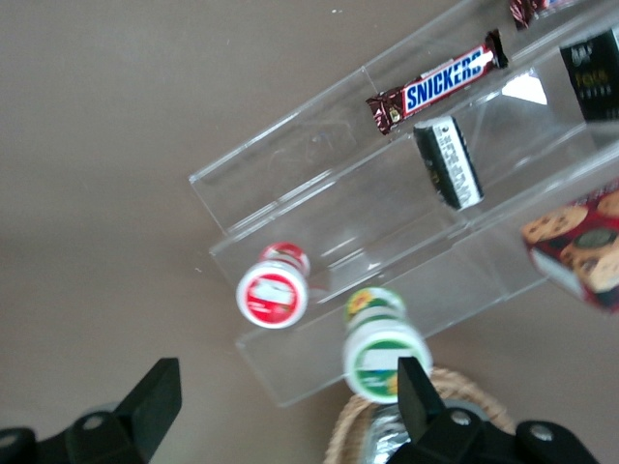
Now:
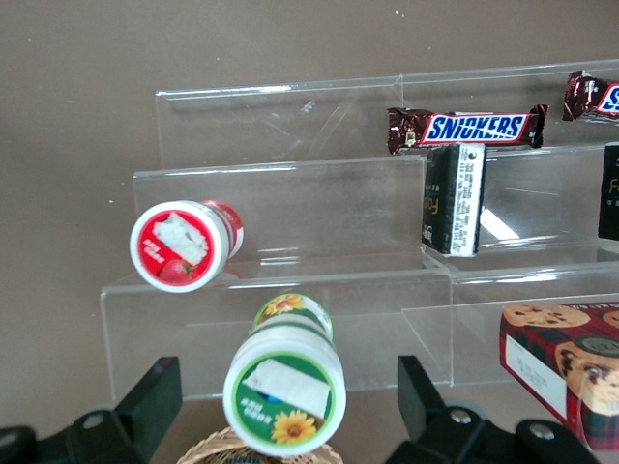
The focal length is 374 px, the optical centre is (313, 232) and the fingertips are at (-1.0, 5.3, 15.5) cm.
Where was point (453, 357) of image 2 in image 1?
[499, 278]
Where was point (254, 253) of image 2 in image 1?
[321, 260]
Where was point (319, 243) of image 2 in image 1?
[363, 237]
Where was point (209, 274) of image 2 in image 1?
[301, 304]
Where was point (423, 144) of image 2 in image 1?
[407, 115]
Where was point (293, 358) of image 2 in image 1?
[381, 343]
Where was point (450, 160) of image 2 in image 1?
[430, 141]
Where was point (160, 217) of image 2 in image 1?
[252, 285]
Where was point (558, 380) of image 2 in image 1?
[571, 274]
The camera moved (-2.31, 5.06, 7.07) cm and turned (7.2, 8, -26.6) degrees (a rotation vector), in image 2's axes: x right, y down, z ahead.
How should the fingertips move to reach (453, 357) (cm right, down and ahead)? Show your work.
Match in image 1: (499, 278)
Lens distortion: small
Corrected for the turn = (499, 278) rotated by (-7.2, -8, 26.6) degrees = (395, 388)
Disparity in x = 395 - 453 = -58 px
Pixels from centre = 395 - 313 = 82 px
Depth = (focal length * move right - pixels from centre * move ahead) / disparity = (374 * (-2.31) - 82 * 7.07) / (-58) = (-863.94 - 579.74) / (-58) = -1443.68 / (-58) = 24.9 cm
Right of the camera = (x - centre x) * depth / focal length = (453 - 313) * 24.9 / 374 = 9.3 cm
Down from the camera = (y - centre y) * depth / focal length = (357 - 232) * 24.9 / 374 = 8.3 cm
From the fingertips = (right, down, depth) - fingertips = (9.3, 8.3, 24.9) - (-1.0, 5.3, 15.5) = (10.3, 3.0, 9.4) cm
Between the fingers? no
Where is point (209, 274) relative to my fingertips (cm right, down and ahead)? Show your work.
Match in image 1: (301, 304)
Lens distortion: small
Corrected for the turn = (301, 304) rotated by (-7.2, -8, 26.6) degrees = (205, 328)
Disparity in y = 328 - 274 = 54 px
Pixels from centre = 328 - 232 = 96 px
Depth = (focal length * move down - pixels from centre * move ahead) / disparity = (374 * 5.06 - 96 * 7.07) / 54 = (1892.44 - 678.72) / 54 = 1213.72 / 54 = 22.5 cm
Right of the camera = (x - centre x) * depth / focal length = (209 - 313) * 22.5 / 374 = -6.3 cm
Down from the camera = (y - centre y) * depth / focal length = (274 - 232) * 22.5 / 374 = 2.5 cm
From the fingertips = (right, down, depth) - fingertips = (-6.3, 2.5, 22.5) - (-1.0, 5.3, 15.5) = (-5.3, -2.8, 7.0) cm
Between the fingers? no
